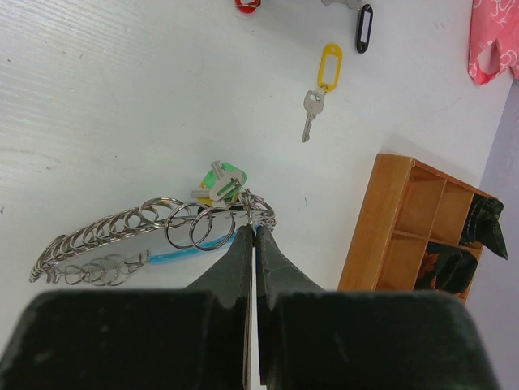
In the real world, the longest dimension of the yellow-tagged key is about 5.0 cm.
Looking through the camera, the yellow-tagged key is about 32.9 cm away.
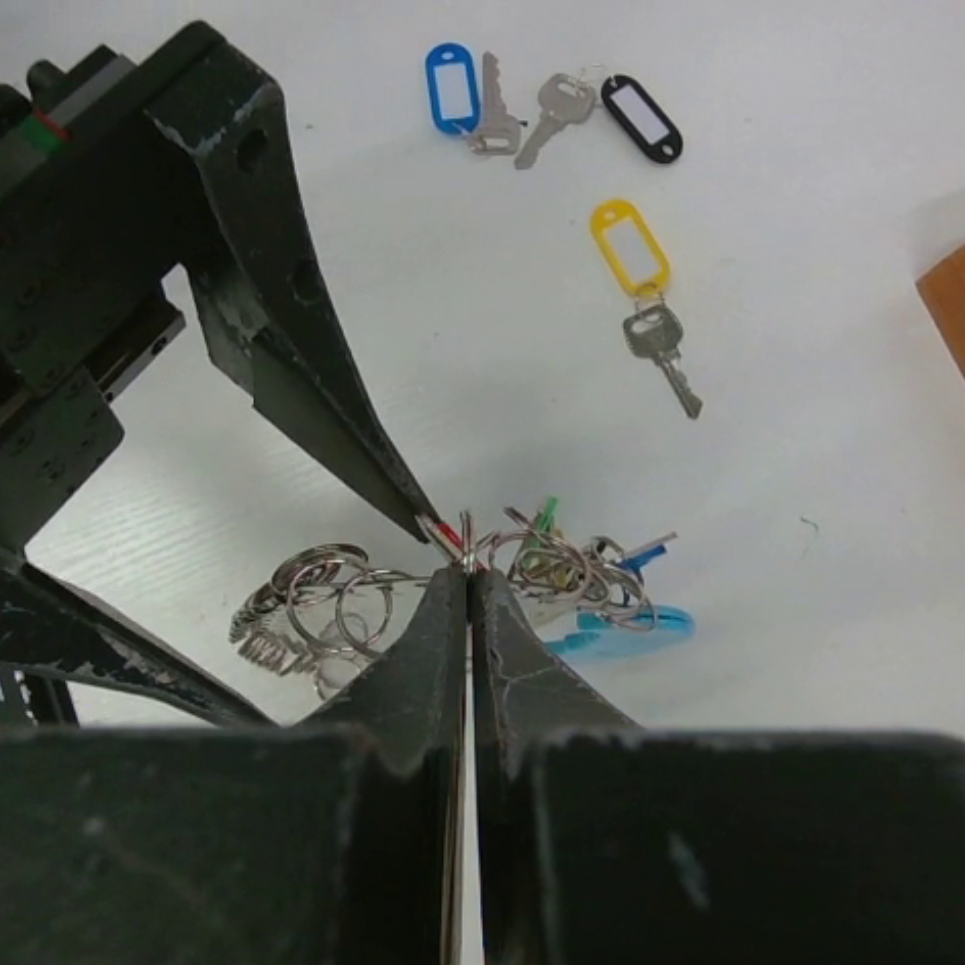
In the real world, the longest dimension of the yellow tag near (638, 264) is about 4.9 cm.
Looking through the camera, the black tag near (630, 103) is about 36.1 cm away.
